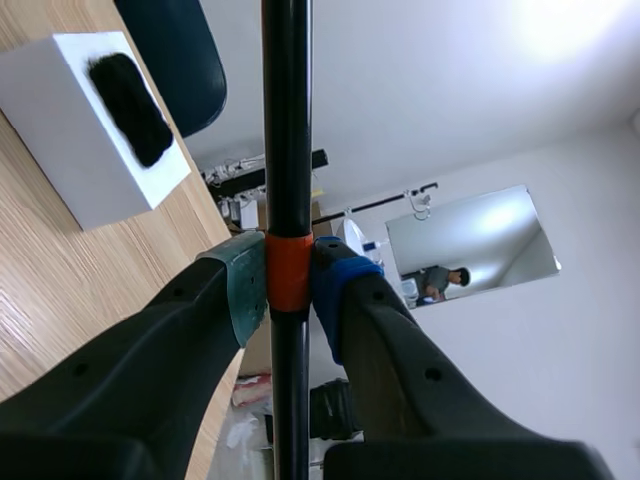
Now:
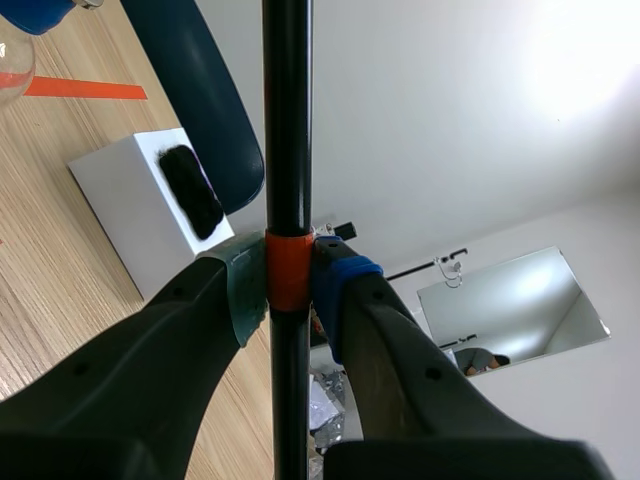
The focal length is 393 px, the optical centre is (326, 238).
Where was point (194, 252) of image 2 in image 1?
[136, 181]
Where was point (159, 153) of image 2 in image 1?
[89, 62]
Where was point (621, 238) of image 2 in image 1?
[586, 179]
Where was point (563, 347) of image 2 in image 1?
[517, 280]
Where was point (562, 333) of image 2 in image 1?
[518, 266]
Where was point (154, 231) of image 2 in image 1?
[88, 155]
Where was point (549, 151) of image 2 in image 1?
[530, 85]
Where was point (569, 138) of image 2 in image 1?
[552, 73]
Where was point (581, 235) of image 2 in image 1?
[549, 174]
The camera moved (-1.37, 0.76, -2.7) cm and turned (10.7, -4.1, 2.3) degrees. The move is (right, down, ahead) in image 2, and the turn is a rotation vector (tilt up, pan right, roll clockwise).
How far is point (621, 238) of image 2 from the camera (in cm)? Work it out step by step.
Same point in image 1: (586, 179)
Lens distortion: small
With the camera's turn undone = (586, 179) rotated by (-10.7, 4.1, -2.3) degrees = (623, 240)
Disparity in x = 623 - 621 = 2 px, too small to triangulate
Depth ~ 241.8 cm
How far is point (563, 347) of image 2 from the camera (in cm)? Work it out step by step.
Same point in image 1: (517, 280)
Lens distortion: small
With the camera's turn undone = (517, 280) rotated by (-10.7, 4.1, -2.3) degrees = (564, 351)
Disparity in y = 351 - 347 = 4 px, too small to triangulate
Depth ~ 242.3 cm
